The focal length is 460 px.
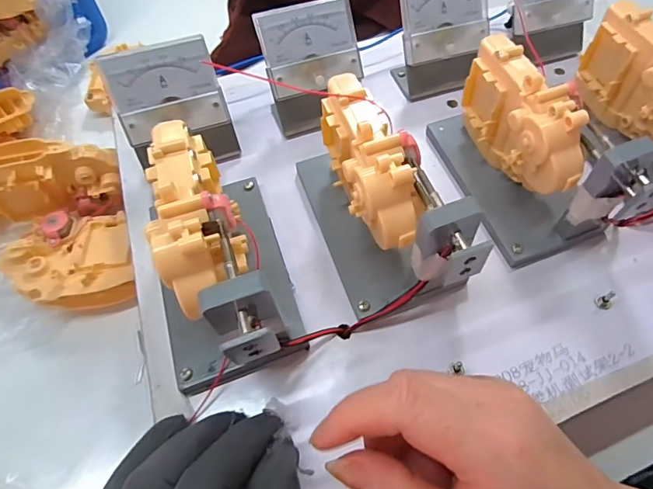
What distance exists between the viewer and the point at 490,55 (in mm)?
258

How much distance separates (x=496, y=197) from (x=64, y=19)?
1.429 ft

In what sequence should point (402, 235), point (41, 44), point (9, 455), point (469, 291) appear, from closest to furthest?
1. point (402, 235)
2. point (469, 291)
3. point (9, 455)
4. point (41, 44)

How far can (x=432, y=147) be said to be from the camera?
32.2cm

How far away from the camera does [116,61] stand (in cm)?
27.5

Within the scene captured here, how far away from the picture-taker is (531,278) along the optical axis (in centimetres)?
26.9

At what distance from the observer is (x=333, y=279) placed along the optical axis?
0.915 feet

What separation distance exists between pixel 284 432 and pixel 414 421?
0.241ft

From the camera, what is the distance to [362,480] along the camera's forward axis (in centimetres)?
18.6

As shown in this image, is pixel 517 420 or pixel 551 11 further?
pixel 551 11

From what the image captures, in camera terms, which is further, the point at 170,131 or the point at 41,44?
the point at 41,44

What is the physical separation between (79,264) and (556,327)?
313 mm

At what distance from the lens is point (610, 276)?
0.871 feet

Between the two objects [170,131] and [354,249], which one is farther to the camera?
[354,249]

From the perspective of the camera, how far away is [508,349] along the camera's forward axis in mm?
251

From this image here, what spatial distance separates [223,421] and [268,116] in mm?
212

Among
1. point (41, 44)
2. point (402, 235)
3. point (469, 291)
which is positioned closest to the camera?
point (402, 235)

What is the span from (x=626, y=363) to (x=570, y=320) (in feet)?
0.114

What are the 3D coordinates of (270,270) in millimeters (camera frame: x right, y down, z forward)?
(-32, 15, 276)

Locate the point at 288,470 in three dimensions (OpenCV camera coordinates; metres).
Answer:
(-0.016, 0.099, 0.214)

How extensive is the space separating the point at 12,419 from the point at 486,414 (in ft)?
0.979

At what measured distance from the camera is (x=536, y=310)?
0.853 feet

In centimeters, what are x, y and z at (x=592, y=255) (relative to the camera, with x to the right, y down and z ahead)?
(16.4, 0.7, 27.2)
